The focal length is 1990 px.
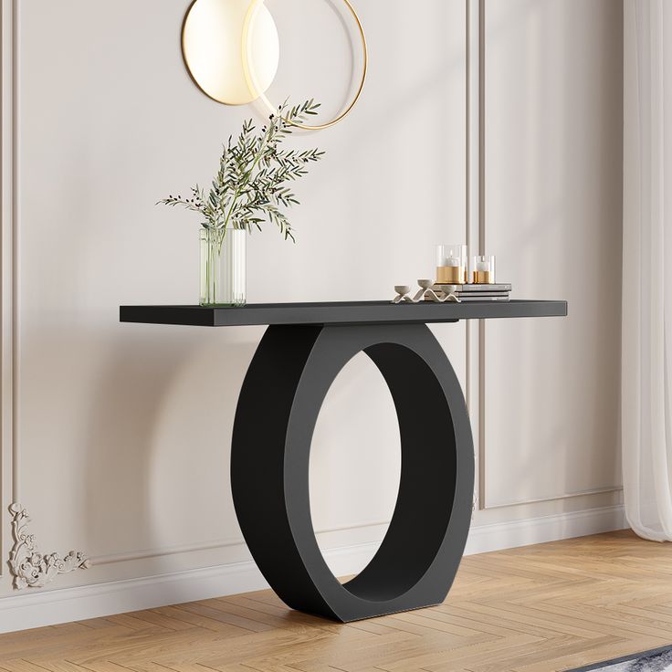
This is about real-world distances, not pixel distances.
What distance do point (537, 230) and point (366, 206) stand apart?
121 cm

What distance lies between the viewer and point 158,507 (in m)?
6.31

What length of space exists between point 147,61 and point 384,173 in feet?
4.40

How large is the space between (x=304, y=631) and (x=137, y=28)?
1.94 meters

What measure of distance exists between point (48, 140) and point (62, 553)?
48.6 inches

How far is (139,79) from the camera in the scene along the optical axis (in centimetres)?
621

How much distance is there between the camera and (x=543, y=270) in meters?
8.22

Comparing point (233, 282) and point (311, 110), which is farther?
point (311, 110)

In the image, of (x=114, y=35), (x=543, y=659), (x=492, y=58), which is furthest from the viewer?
(x=492, y=58)

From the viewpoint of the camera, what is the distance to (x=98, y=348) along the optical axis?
6.07 meters

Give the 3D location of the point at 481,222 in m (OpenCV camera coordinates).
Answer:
(0.58, -0.45, 7.86)

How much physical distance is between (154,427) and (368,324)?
84 centimetres

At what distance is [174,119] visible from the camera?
6.35 metres

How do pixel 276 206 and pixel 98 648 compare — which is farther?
pixel 276 206

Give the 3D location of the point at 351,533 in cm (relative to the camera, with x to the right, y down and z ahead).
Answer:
(5, 71, 716)

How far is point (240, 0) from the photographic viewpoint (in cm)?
654

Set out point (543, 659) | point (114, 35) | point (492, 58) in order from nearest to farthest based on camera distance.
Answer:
1. point (543, 659)
2. point (114, 35)
3. point (492, 58)

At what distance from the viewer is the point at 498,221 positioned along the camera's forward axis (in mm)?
7932

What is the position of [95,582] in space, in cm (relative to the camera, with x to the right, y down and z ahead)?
(-74, 76, 608)

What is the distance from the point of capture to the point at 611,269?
8675mm

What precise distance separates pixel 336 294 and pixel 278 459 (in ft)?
5.03

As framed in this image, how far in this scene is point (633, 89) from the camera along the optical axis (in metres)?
8.38

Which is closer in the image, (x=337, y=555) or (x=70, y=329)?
(x=70, y=329)
